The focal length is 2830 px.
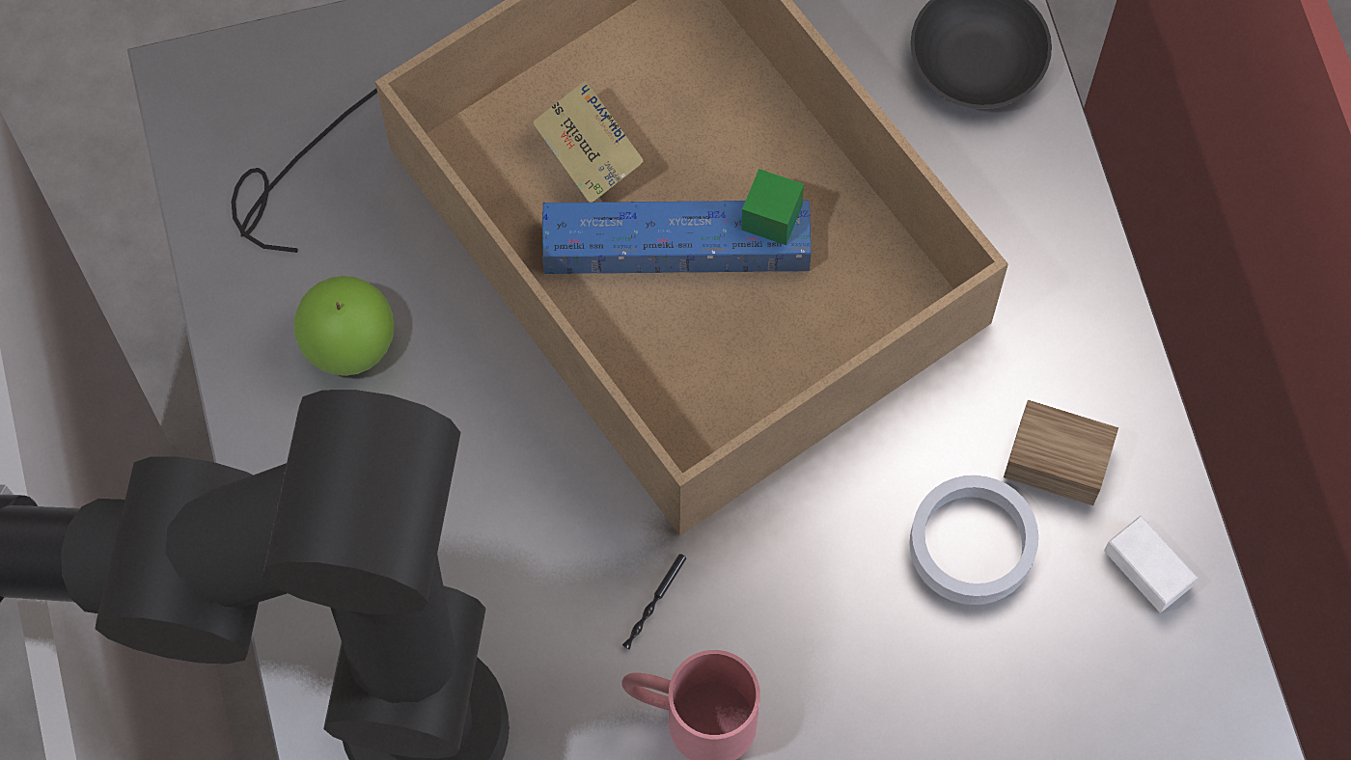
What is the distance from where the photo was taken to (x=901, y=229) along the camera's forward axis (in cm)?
223.9

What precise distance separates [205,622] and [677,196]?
71.3cm

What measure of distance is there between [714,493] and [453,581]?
21.1 centimetres

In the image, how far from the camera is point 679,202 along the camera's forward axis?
220.8 centimetres

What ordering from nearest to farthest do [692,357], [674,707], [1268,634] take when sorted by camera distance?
[674,707] → [692,357] → [1268,634]

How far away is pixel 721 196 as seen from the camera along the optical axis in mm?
2249

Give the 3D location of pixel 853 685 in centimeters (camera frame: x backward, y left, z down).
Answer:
(-211.2, -13.3, 22.8)

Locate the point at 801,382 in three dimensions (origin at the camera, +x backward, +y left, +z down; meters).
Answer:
(-2.194, -0.098, 0.002)

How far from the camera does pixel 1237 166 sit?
2.460m

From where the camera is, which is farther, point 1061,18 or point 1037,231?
point 1061,18

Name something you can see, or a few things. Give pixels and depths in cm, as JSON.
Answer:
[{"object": "cube", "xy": [772, 206], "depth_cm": 216.6}, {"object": "bowl", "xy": [980, 50], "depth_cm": 229.4}]

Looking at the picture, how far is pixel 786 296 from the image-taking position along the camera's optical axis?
7.280ft

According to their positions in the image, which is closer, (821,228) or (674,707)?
(674,707)

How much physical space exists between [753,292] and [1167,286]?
0.701 metres

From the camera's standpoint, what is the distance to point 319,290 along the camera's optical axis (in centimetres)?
215.4

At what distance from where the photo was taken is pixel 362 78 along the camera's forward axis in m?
2.289

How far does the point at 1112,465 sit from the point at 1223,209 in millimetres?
449

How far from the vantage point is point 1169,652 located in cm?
212.1
